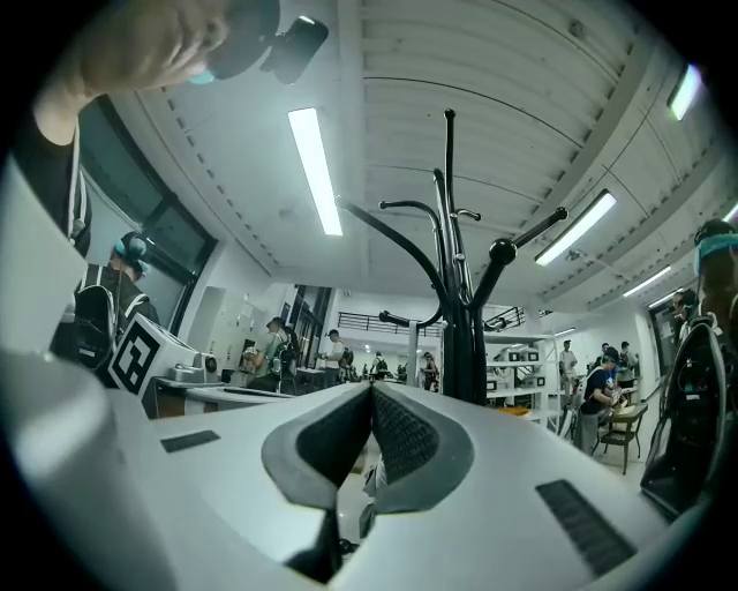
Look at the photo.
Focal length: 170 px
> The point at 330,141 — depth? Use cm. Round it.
118 cm
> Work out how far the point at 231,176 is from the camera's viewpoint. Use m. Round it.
1.44 m
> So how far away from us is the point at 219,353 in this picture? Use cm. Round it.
164 cm
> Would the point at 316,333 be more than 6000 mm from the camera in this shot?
no
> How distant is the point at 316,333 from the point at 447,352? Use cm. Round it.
396 cm
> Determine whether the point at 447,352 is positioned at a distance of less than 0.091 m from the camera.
no
